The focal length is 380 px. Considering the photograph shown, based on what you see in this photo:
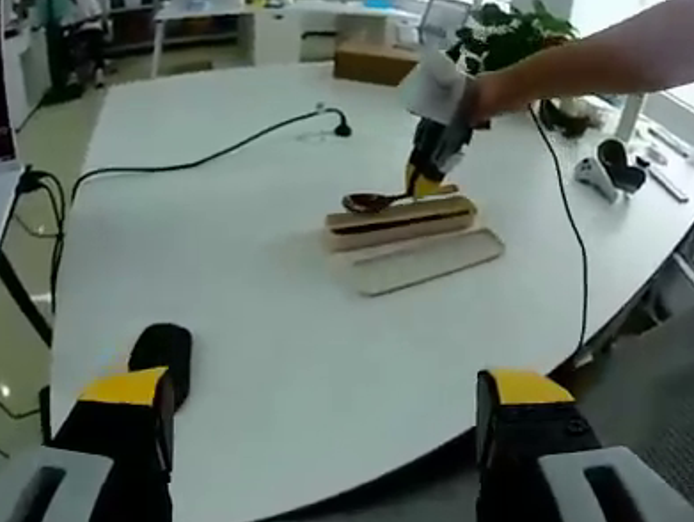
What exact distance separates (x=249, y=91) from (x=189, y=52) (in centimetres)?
419.9

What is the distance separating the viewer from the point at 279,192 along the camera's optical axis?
0.584m

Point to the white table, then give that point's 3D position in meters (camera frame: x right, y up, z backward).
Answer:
(265, 304), at (-0.092, -0.051, -0.420)

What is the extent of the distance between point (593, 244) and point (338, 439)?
53.7 centimetres

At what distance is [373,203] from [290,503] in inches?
15.40

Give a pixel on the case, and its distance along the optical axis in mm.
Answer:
[400,222], 536 mm

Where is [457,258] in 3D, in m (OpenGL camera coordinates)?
(0.152, 0.001, -0.506)

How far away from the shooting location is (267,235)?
50.7 centimetres

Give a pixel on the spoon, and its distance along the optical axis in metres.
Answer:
(373, 201), 0.520 metres

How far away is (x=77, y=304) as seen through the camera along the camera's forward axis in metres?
0.371

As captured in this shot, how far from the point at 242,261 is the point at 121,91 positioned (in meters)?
0.851

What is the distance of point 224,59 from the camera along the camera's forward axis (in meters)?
3.745

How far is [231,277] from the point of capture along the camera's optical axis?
17.41 inches

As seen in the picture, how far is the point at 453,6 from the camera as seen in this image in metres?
2.673

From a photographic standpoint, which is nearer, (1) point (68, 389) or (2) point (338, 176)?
(1) point (68, 389)

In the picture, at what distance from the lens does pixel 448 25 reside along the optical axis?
9.014 ft

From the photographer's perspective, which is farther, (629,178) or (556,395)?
(629,178)

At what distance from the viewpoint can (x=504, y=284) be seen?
47.6 cm

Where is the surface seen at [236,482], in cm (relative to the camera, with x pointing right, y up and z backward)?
(-9.1, -19.4, -27.3)

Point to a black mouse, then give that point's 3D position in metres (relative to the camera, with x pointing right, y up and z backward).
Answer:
(162, 347), at (-0.179, -0.090, -0.333)

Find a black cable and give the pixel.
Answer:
(197, 162)

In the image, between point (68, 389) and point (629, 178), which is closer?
point (68, 389)
